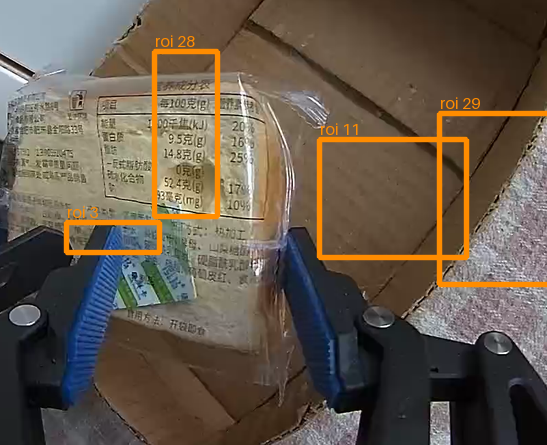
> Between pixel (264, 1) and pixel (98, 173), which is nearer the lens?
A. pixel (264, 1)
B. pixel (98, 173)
B.
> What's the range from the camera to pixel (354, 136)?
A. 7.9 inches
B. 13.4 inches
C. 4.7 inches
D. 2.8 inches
A.
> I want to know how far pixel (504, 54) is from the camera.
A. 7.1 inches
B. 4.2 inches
A.
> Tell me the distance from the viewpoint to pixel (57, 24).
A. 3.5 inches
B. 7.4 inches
B.
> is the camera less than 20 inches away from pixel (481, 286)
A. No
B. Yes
B.
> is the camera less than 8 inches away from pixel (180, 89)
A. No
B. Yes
B.
